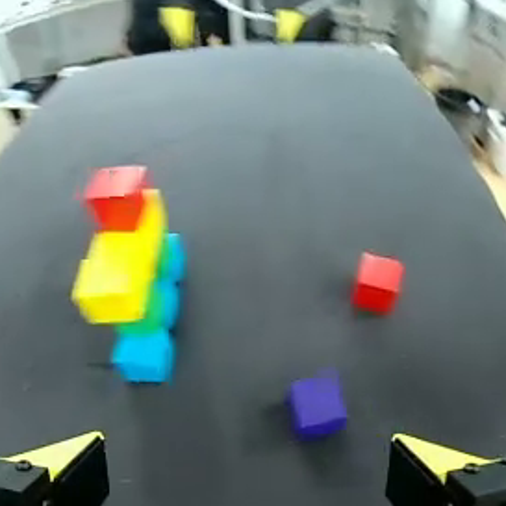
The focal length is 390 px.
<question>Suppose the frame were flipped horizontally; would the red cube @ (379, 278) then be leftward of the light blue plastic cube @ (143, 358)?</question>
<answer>Yes.</answer>
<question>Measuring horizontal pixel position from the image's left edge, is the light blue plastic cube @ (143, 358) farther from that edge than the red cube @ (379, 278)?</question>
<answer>No.</answer>
